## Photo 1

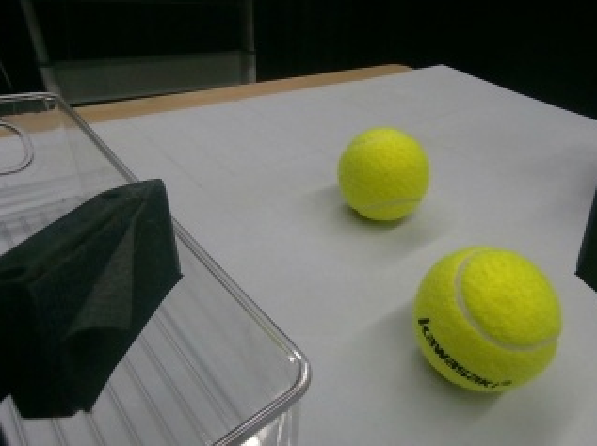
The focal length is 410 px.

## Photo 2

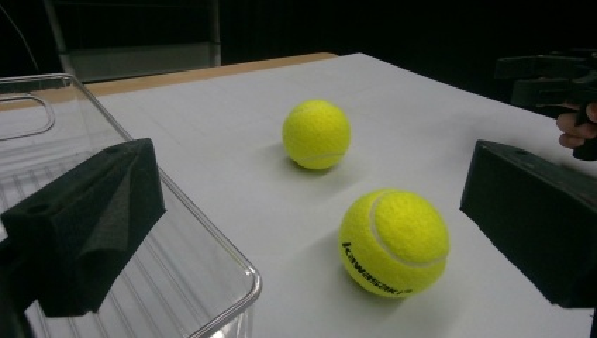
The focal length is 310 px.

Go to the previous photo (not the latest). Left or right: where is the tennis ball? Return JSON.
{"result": "right"}
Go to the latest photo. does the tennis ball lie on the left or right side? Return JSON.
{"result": "right"}
